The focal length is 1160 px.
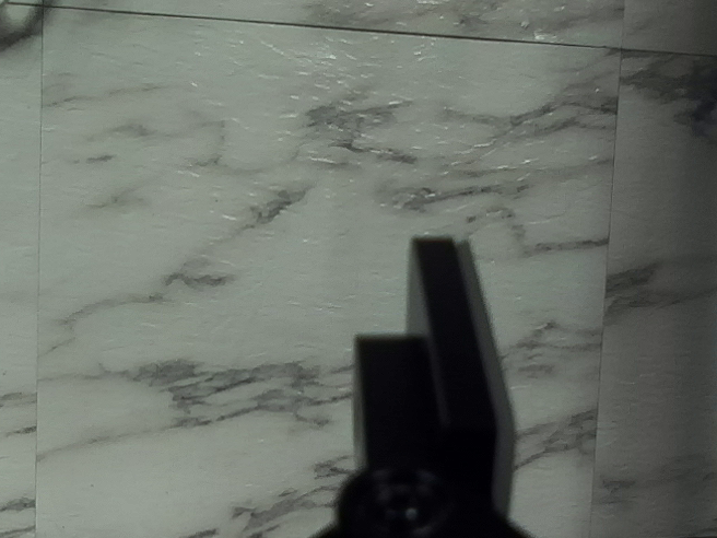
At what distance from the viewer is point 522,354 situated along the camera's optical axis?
25.53 inches

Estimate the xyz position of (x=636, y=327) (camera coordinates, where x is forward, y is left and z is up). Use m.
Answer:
(0.667, -0.157, -0.034)

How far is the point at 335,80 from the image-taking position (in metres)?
0.603

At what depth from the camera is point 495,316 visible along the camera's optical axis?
0.641 m

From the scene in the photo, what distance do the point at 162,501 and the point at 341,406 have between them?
0.350 feet

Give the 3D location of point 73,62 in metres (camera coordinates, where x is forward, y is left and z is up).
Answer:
(0.563, 0.140, 0.101)

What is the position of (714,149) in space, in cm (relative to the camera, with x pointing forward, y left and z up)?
(67.2, -20.2, 6.8)

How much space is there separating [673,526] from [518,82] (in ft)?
0.903

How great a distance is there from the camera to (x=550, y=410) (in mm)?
656

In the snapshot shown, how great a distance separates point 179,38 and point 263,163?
7.5 cm

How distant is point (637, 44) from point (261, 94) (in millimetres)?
215

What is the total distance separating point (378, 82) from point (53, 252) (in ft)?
0.621

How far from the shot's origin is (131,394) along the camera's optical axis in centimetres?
58.6

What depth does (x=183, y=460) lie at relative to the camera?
0.597m

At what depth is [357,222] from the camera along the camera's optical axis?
613 mm

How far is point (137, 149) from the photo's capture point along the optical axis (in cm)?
57.6

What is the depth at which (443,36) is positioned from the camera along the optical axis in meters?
0.618

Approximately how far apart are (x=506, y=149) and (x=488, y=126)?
17 mm
